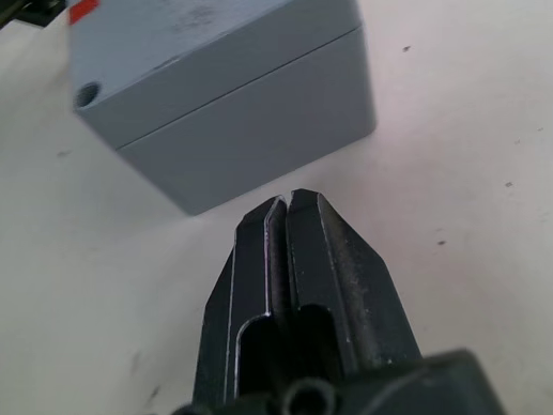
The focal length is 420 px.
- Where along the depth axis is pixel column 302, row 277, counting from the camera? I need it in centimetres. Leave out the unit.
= 6.7
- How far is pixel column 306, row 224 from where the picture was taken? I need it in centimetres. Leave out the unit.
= 7.7
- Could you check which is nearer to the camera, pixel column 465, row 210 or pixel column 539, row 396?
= pixel column 539, row 396
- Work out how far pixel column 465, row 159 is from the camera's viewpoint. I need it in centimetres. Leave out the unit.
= 12.0
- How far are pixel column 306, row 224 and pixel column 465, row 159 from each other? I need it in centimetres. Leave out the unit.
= 6.7
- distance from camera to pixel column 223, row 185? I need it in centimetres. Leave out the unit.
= 13.1
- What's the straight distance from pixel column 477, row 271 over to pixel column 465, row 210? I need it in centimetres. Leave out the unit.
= 1.7
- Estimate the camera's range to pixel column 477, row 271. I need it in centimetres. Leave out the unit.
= 10.5
